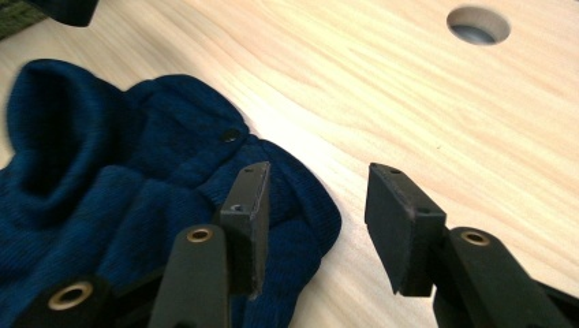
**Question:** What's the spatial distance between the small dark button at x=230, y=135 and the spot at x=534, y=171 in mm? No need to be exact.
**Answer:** 191 millimeters

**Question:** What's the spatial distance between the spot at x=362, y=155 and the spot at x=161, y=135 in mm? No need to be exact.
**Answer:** 128 millimeters

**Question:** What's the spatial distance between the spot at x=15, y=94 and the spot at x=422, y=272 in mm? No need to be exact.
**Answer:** 215 millimeters

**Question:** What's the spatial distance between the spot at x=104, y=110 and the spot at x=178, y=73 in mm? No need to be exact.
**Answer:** 79 millimeters

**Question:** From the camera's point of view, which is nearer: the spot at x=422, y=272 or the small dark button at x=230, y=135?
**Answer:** The spot at x=422, y=272

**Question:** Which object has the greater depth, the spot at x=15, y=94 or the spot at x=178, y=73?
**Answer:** The spot at x=178, y=73

